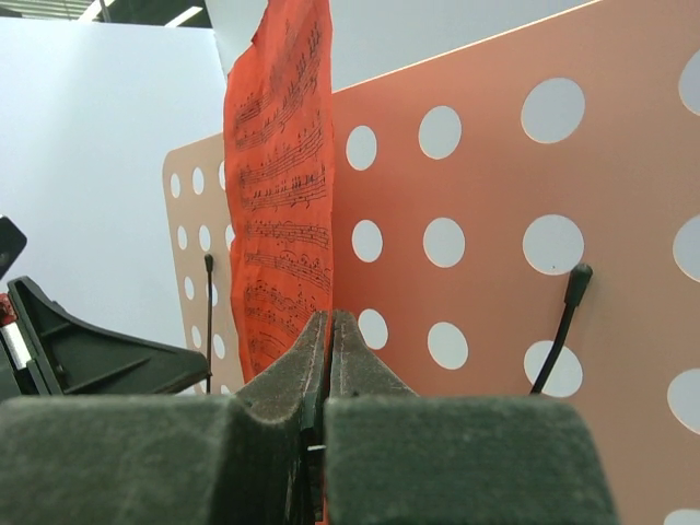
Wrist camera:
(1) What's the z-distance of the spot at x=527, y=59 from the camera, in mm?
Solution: 137 millimeters.
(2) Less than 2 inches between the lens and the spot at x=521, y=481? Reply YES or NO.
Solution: YES.
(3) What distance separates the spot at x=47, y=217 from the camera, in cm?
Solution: 61 centimeters.
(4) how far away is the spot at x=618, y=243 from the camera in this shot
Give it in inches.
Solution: 5 inches.
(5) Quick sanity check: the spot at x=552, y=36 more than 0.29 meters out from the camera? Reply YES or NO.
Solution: NO.
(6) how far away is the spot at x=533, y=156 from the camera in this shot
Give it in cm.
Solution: 14 centimeters.
